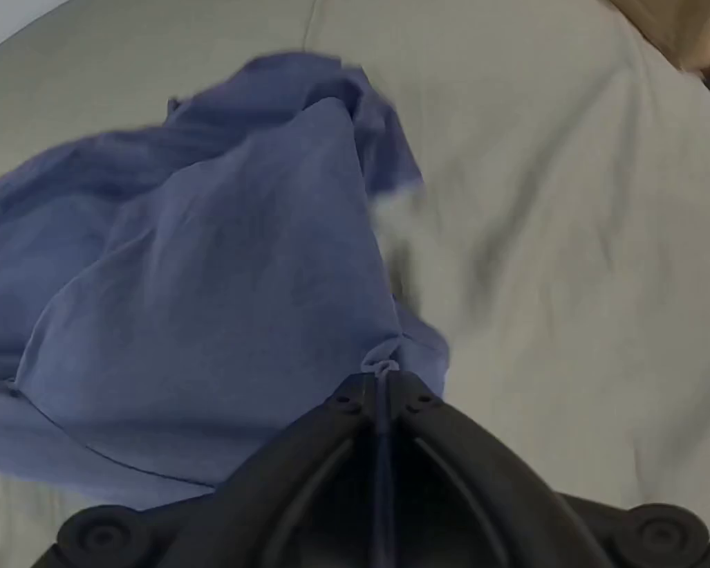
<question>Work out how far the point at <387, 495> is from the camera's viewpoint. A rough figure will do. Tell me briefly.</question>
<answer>The scene depth at the point at <387, 495> is 4 inches.</answer>
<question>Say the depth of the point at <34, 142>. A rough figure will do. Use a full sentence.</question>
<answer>Measured from the camera, the point at <34, 142> is 13 inches away.</answer>
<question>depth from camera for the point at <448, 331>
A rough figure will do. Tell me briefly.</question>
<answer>The scene depth at the point at <448, 331> is 8 inches.</answer>
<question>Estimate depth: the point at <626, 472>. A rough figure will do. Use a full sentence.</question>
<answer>From the viewpoint of this photo, the point at <626, 472> is 6 inches away.</answer>
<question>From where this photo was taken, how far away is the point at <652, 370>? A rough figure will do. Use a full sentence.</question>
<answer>The point at <652, 370> appears at a camera distance of 7 inches.</answer>
